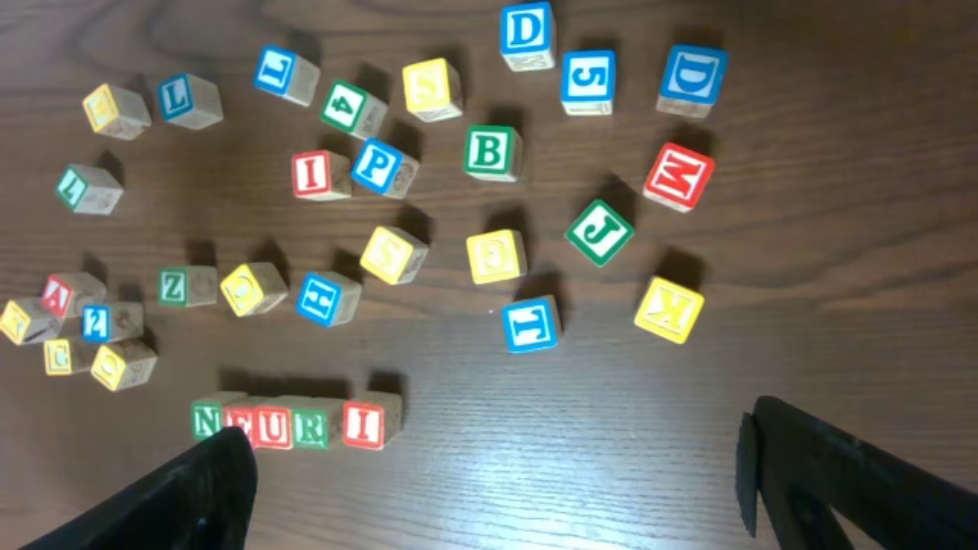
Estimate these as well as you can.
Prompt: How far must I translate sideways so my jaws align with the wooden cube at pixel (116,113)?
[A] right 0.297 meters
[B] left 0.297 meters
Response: B

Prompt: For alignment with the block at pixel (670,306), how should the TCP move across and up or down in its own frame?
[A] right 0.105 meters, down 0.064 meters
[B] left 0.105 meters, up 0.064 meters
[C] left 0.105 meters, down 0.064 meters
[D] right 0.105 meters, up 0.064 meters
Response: A

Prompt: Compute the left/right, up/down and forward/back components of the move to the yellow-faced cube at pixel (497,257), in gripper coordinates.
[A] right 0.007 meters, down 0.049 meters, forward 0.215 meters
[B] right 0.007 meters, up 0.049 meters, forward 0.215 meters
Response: A

